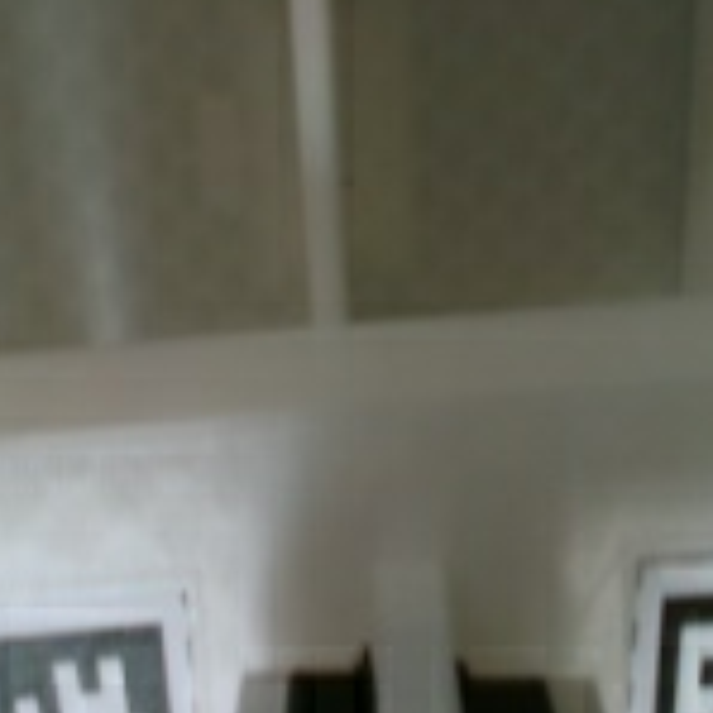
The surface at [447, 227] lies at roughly 132 millimeters from the camera.
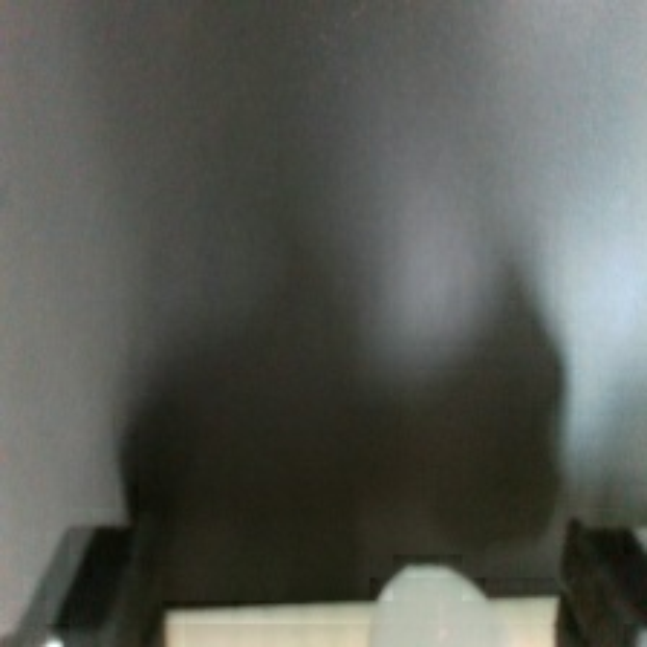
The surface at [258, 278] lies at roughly 75 millimeters from the camera.
